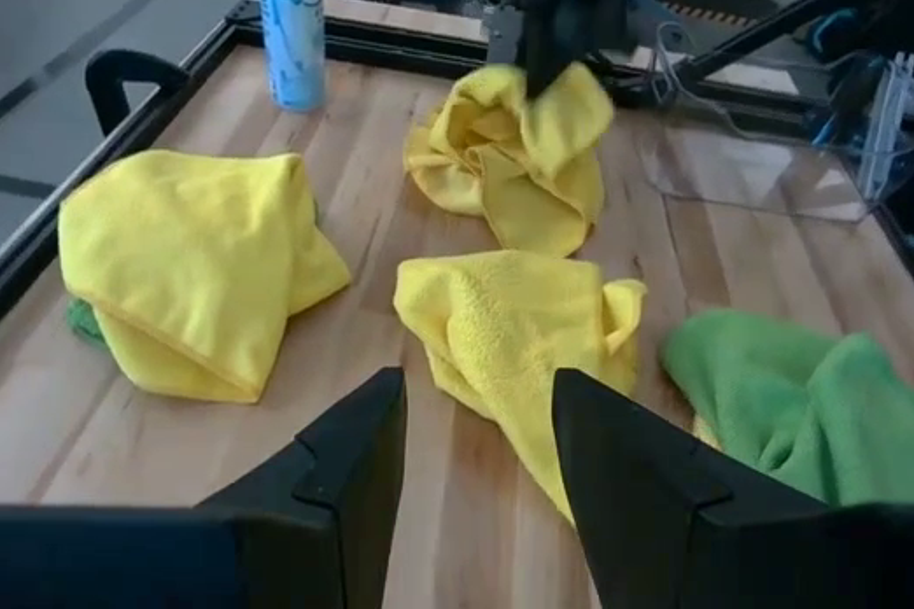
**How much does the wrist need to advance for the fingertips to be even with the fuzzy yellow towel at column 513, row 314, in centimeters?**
24.2 cm.

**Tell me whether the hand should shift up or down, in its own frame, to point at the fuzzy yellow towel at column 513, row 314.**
Down.

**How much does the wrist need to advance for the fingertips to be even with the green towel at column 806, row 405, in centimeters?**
20.7 cm.

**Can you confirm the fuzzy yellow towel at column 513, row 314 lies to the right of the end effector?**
Yes.

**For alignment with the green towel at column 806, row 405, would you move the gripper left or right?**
Right.

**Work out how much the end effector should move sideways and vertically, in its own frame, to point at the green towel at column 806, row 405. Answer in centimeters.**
21.8 cm right and 12.4 cm down.

